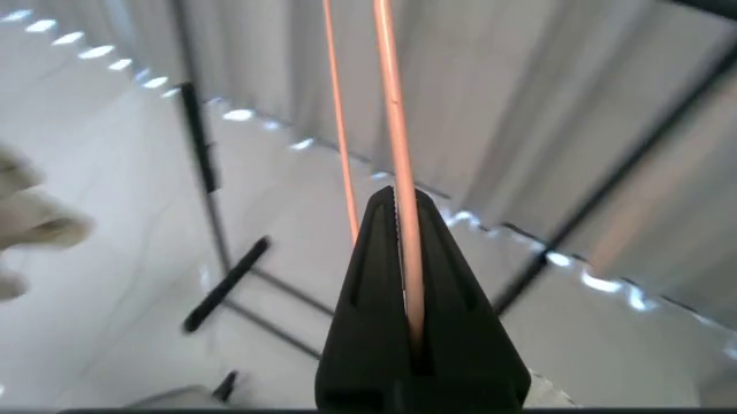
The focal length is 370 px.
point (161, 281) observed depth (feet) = 4.0
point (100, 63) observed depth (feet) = 6.0
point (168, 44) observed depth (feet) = 5.5
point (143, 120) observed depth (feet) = 5.4
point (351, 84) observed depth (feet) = 4.7
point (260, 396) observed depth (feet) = 3.4
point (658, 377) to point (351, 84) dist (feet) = 4.9
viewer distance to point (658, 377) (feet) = 4.1
